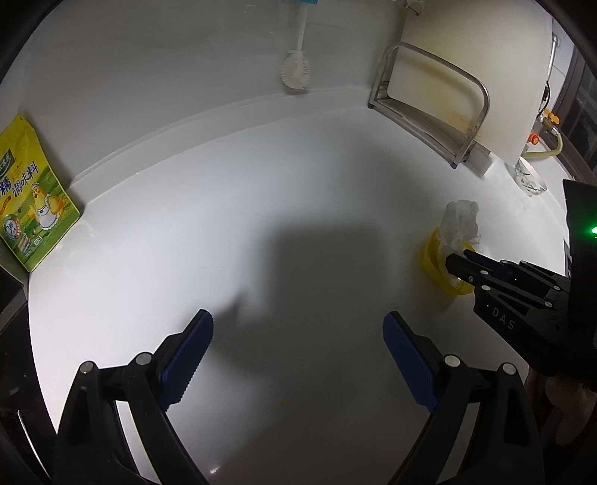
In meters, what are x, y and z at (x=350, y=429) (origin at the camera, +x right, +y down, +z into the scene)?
(0.038, 0.131, 0.125)

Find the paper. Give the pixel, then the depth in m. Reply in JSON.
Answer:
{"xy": [459, 228], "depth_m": 0.188}

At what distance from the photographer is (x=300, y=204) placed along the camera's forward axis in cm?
22.7

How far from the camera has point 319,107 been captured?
1.120 ft

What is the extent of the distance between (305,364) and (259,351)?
3.4 cm

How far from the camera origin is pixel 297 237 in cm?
20.6

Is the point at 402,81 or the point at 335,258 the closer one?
the point at 335,258

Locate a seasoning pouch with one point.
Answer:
[31,194]

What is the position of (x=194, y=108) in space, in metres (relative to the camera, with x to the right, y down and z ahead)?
(-0.133, -0.181, 0.229)

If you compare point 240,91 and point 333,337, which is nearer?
point 333,337

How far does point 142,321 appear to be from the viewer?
0.488 ft

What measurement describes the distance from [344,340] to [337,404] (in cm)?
5.0

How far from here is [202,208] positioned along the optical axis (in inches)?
8.38

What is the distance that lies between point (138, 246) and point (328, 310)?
0.612ft

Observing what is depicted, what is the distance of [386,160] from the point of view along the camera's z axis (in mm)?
291

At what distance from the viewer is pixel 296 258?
19.5 centimetres

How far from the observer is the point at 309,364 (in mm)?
151

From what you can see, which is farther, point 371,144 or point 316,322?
point 371,144

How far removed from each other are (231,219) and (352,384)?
17.6 cm
